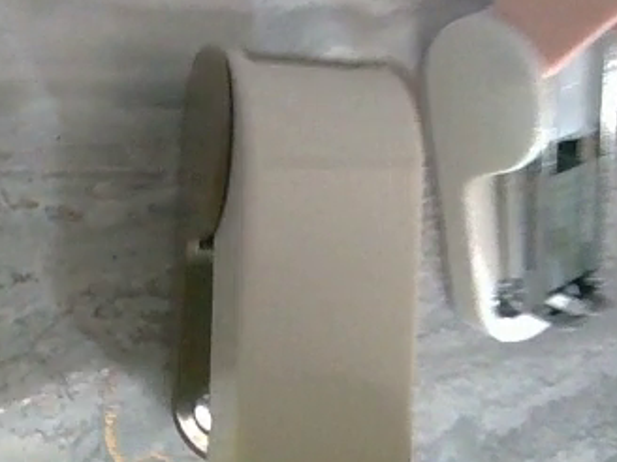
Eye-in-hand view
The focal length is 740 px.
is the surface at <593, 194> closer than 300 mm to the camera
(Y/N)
Y
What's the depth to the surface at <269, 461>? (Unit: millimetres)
around 85 mm
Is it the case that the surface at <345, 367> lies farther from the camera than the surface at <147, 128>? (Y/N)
N
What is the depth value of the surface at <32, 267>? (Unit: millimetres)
around 102 mm
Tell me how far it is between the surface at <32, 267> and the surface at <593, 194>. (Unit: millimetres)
around 96 mm
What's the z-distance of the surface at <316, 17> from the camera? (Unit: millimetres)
around 118 mm
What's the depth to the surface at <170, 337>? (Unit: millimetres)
around 117 mm
